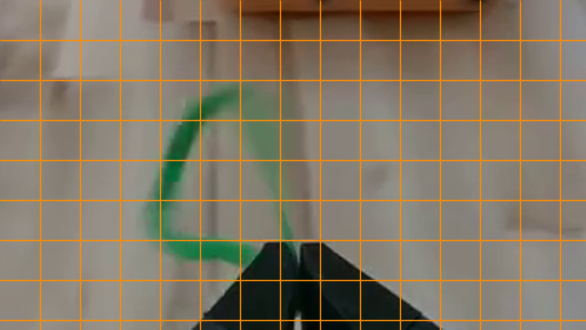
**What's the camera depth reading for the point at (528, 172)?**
The camera is 28.9 cm from the point at (528, 172).

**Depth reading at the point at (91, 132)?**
The depth is 28.1 cm.

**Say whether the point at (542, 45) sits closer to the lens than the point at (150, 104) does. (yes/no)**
no

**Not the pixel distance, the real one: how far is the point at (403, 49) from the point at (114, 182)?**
approx 17.6 cm

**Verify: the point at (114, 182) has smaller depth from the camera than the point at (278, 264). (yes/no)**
no

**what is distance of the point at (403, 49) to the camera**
I'd estimate 33.2 cm.

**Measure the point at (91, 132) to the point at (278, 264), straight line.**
Approximately 21.4 cm.

